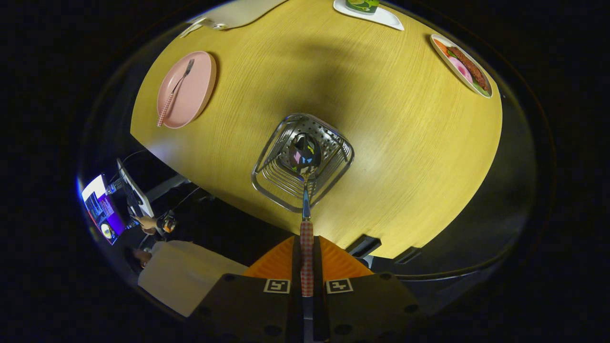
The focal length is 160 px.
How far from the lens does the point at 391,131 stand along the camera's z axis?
200mm

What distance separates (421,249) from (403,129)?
0.375m

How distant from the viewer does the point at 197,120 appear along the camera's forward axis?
23.5cm

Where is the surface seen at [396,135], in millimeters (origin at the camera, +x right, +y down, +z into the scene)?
(132, -74, 201)

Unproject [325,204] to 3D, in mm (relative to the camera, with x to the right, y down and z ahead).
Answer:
(29, 55, 277)

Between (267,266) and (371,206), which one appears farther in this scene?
(371,206)

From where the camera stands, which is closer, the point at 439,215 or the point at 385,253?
the point at 439,215

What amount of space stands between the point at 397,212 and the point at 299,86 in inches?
11.93

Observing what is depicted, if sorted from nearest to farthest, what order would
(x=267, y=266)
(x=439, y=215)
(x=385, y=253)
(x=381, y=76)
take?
1. (x=267, y=266)
2. (x=381, y=76)
3. (x=439, y=215)
4. (x=385, y=253)

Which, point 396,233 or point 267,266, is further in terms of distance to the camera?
point 396,233

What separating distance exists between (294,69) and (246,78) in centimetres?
8.2

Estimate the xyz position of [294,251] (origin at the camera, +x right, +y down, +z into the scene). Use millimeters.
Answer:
(-12, 67, 112)

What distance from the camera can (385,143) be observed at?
0.690 ft

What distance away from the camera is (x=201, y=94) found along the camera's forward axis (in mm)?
201

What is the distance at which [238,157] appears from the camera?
0.852 ft

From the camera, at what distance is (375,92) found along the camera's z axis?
0.177m

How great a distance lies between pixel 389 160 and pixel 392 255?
31.3 cm

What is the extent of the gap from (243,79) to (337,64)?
0.153 meters

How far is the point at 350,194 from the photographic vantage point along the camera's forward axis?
0.260m

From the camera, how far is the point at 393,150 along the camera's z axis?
8.36 inches

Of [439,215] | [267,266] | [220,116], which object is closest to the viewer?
[267,266]

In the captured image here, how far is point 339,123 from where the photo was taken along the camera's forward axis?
0.688 feet

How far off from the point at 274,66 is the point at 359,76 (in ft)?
0.428
